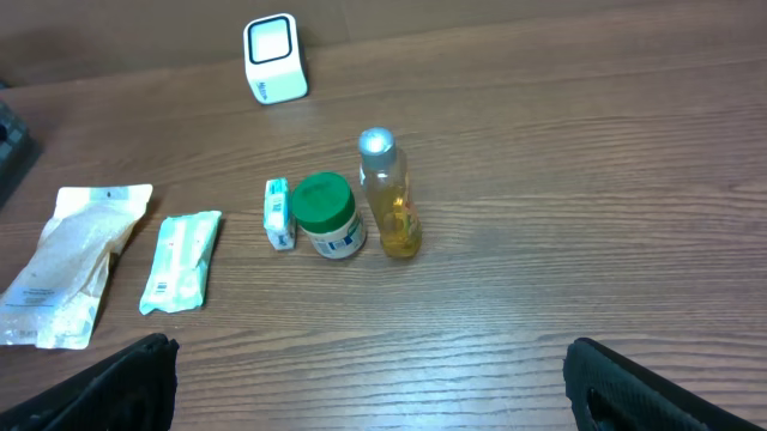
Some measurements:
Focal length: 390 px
Before I do anything, I need to know how wide the green-lidded jar seen at (324, 204) is. Use mm. Answer in a sentence.

That'd be about 62 mm.

20 mm: is the yellow bottle wider than that?

Yes.

How wide does the silver cap measure (mm)? Answer in a sentence.

It's about 30 mm across.

Report the longest visible dimension of the green-lidded jar seen at (324, 204). Use mm. Tell me briefly.

Roughly 99 mm at its longest.

whats closer to the camera the white scanner or the silver cap
Tell me briefly.

Going with the silver cap.

